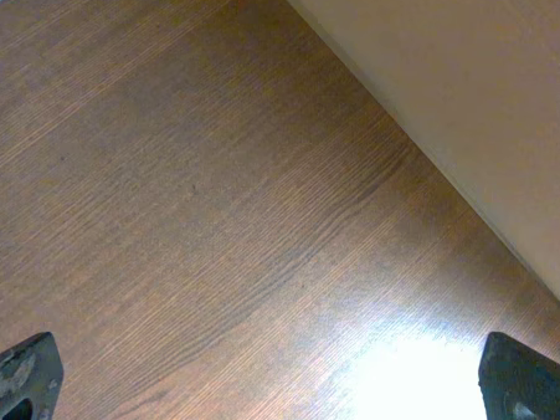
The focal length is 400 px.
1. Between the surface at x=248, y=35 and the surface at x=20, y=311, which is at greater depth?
The surface at x=248, y=35
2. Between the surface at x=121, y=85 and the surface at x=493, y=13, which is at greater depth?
The surface at x=121, y=85
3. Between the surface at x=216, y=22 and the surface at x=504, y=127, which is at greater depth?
The surface at x=216, y=22
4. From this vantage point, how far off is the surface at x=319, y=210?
43.5 cm
